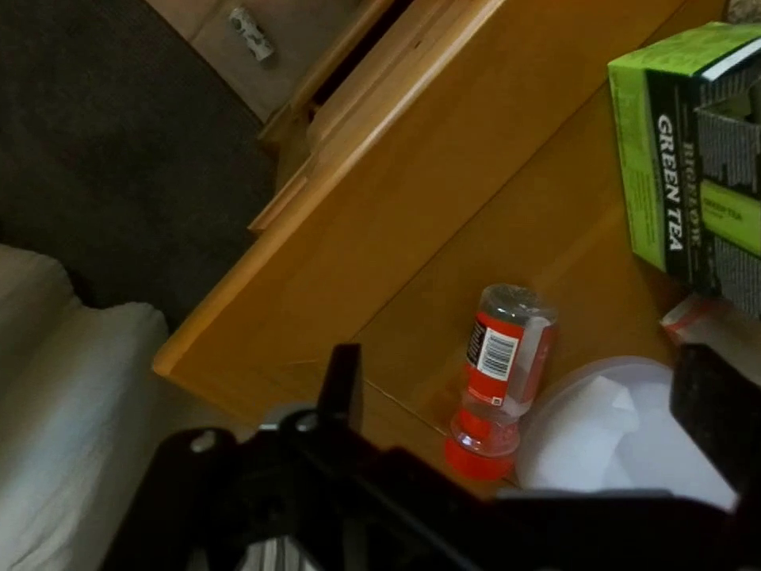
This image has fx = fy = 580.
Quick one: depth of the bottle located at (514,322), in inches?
14.3 inches
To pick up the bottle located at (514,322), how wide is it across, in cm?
4.7 centimetres
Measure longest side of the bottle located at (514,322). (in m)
0.144 metres
